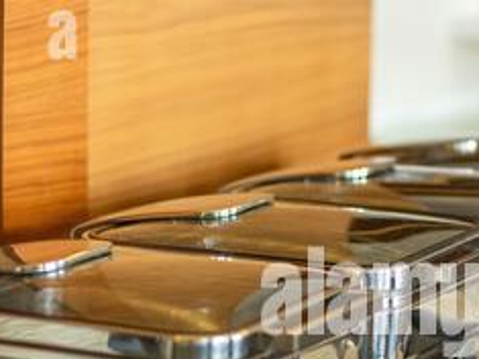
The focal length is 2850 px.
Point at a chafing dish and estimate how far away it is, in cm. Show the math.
Location: (331, 251)
Edges: (78, 227), (477, 288)
Size in pixels = sqrt((477 - 78)^2 + (288 - 227)^2) = 404 px
Actual size: about 41.2 cm
Depth = focal length * actual size / size in pixels = 2850 * 41.2 / 404 = 290.6 cm
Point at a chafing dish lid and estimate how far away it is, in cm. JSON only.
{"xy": [284, 231], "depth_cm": 291.8}
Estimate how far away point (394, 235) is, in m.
2.93
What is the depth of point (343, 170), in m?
3.28
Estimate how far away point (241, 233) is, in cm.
291.1
